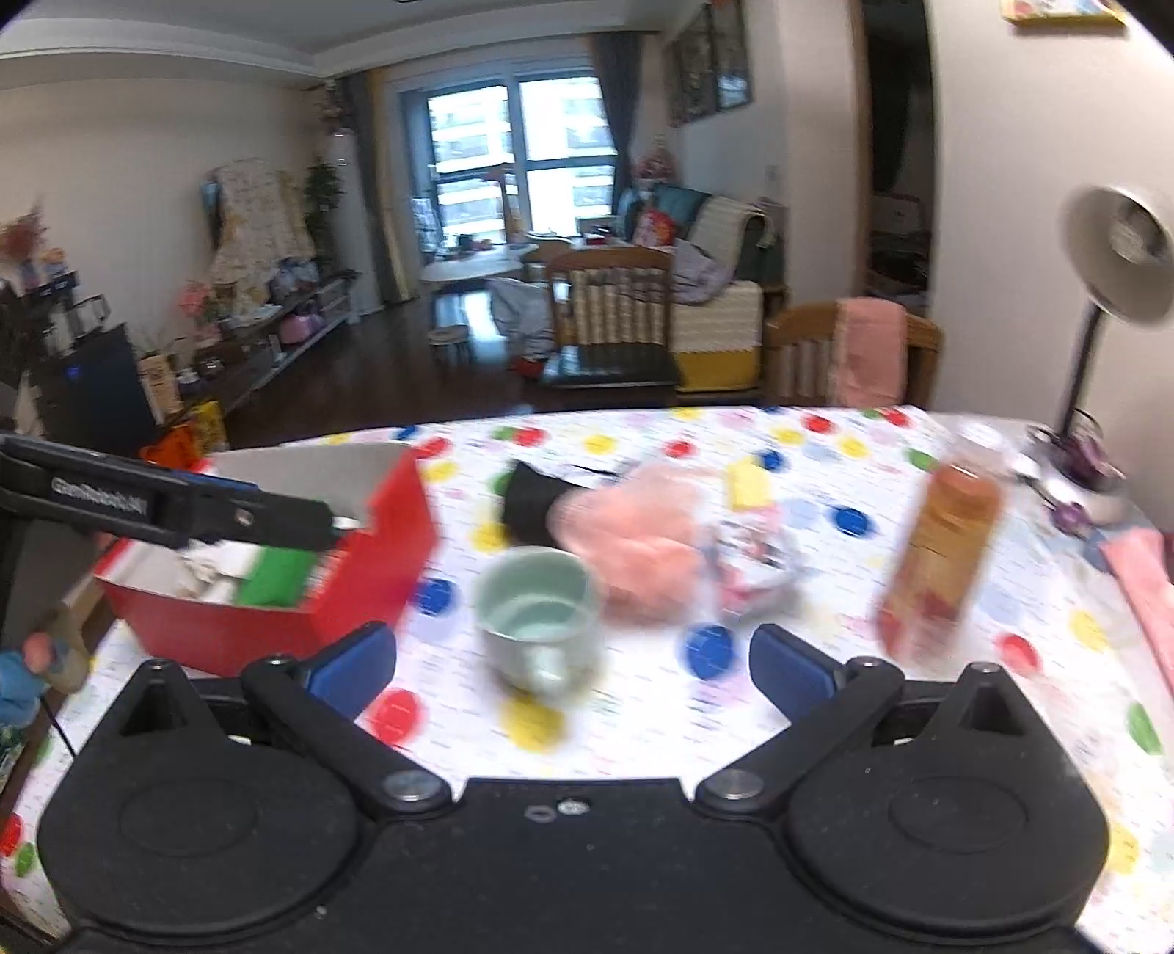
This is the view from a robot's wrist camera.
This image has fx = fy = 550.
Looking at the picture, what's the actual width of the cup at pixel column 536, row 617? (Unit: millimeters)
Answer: Roughly 74 millimeters.
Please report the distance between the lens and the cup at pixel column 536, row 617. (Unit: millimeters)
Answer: Depth: 399 millimeters.
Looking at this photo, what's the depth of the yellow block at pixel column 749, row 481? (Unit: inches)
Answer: Around 20.4 inches.
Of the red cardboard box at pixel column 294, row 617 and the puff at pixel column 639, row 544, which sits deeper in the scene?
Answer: The puff is deeper.
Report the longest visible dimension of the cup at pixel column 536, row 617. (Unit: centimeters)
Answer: around 11.1 centimeters
